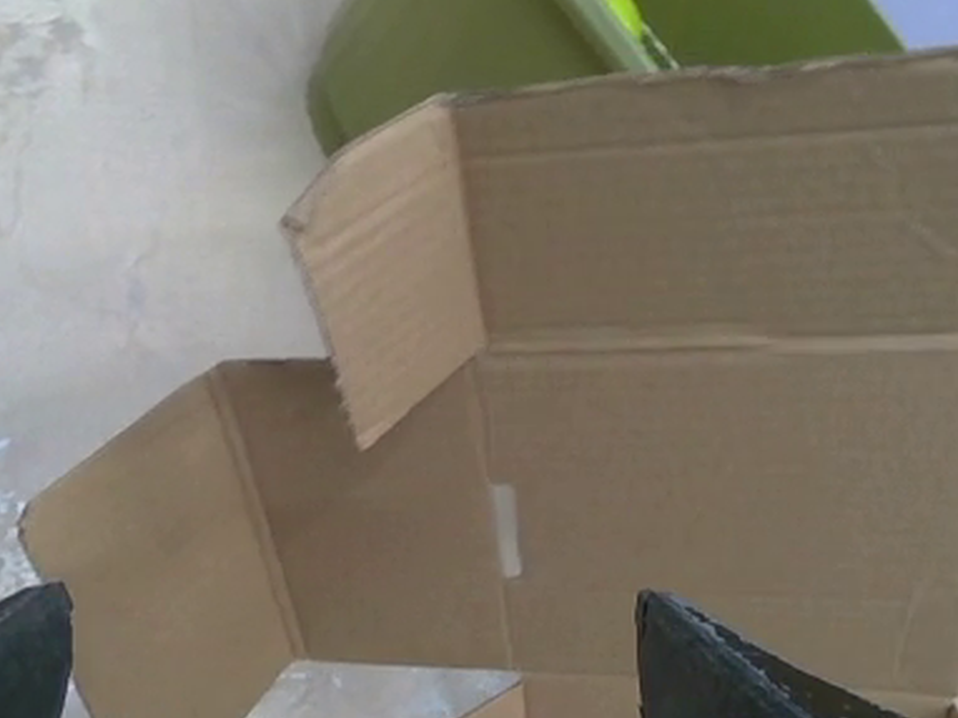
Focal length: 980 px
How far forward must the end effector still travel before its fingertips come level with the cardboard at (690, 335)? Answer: 6.5 centimeters or so.
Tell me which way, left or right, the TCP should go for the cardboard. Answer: Right!
